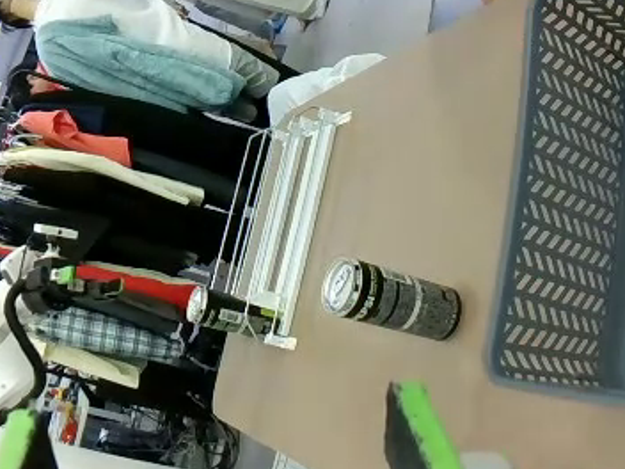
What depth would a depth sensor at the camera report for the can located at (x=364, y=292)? About 577 mm
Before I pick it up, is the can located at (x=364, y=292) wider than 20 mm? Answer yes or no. Yes
